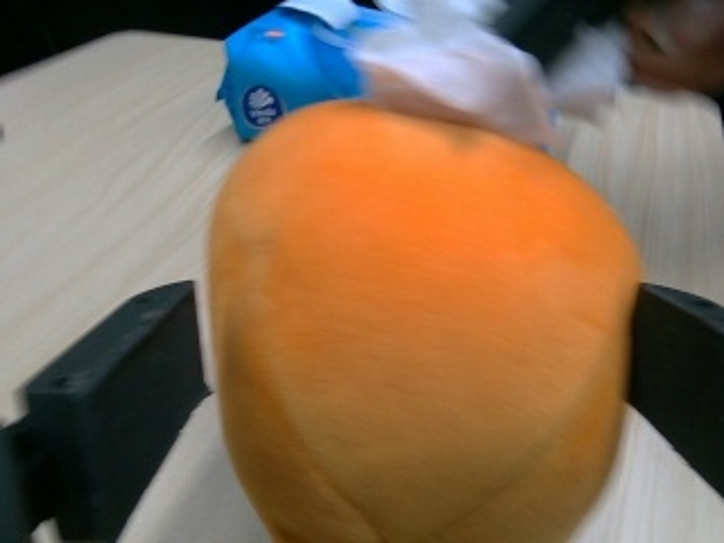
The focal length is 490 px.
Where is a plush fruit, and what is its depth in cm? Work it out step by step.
Location: (419, 329)
Endpoints: (213, 321), (630, 321)
Apparent span = 630 - 213 = 417 px
Real span ~ 7.3 cm
Depth = focal length * real span / apparent span = 490 * 7.3 / 417 = 8.6 cm
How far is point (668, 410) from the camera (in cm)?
8.2
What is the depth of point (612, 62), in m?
0.120
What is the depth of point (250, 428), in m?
0.077
